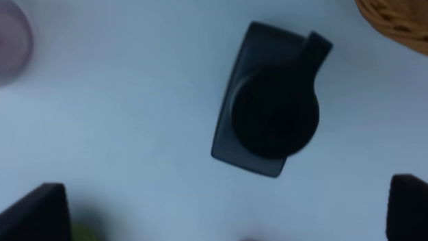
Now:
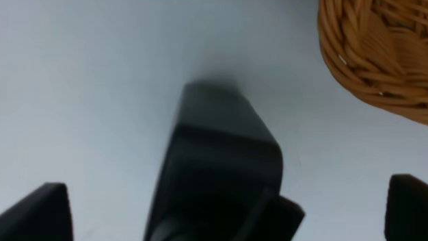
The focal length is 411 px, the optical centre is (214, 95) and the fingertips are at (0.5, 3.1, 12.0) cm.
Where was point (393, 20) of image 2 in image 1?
out of view
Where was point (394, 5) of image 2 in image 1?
out of view
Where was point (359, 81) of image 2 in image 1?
[379, 17]
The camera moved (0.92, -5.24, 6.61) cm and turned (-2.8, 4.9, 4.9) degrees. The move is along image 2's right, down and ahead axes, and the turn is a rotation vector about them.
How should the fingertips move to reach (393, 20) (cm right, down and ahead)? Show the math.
Match in image 1: out of view, so can't triangulate
Depth by eye ≈ 19.6 cm
Right of the camera ≈ 8.4 cm
Down from the camera ≈ -3.5 cm
From the fingertips = (right, down, depth) - fingertips = (8.4, -3.5, 19.6) - (0.5, 3.1, 12.0) = (7.9, -6.6, 7.6) cm
If I closed now, would that point be between the fingertips? no
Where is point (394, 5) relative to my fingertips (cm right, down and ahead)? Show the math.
Match in image 1: out of view, so can't triangulate
Depth by eye ≈ 19.4 cm
Right of the camera = (x - centre x) × depth / focal length = (394 - 214) × 19.4 / 411 = 8.5 cm
Down from the camera = (y - centre y) × depth / focal length = (5 - 95) × 19.4 / 411 = -4.2 cm
From the fingertips = (right, down, depth) - fingertips = (8.5, -4.2, 19.4) - (0.5, 3.1, 12.0) = (8.0, -7.3, 7.4) cm
If I closed now, would that point be between the fingertips? no
